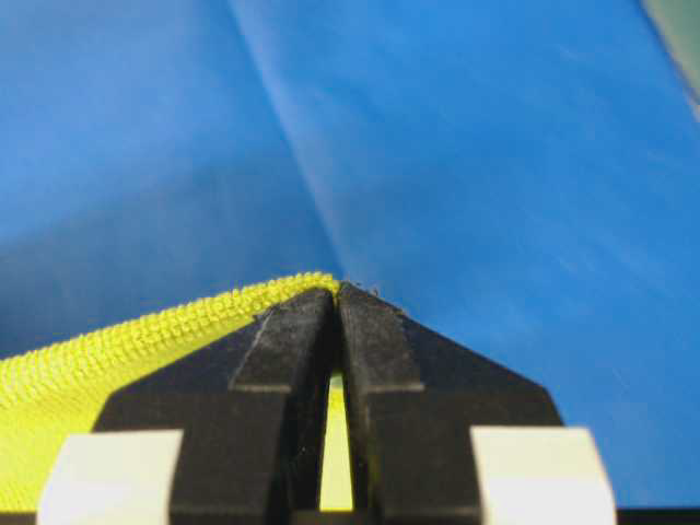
Tell me how far into the scene the spot at pixel 307,170 sits, measured from the camera.
Answer:
approx. 27.4 cm
How much distance separates the camera from the spot at pixel 584,246?
Answer:
approx. 27.5 cm
What is the distance between the camera and the spot at pixel 441,244?
Answer:
approx. 27.0 cm
Please determine how far apart the spot at pixel 620,317 and the spot at pixel 584,246 are.
Answer:
approx. 3.0 cm
Let me know the depth of the spot at pixel 413,54.
Answer:
approx. 29.2 cm
